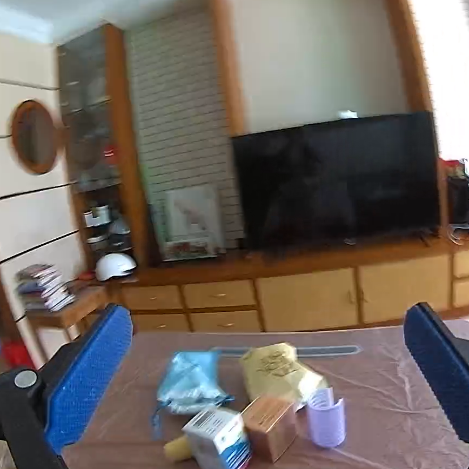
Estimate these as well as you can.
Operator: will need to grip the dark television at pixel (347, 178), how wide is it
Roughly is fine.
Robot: 0.71 metres, roughly.
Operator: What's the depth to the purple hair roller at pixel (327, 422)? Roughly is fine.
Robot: Estimated at 0.31 metres.
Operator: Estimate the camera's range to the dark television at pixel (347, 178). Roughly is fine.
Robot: That's 1.91 metres.
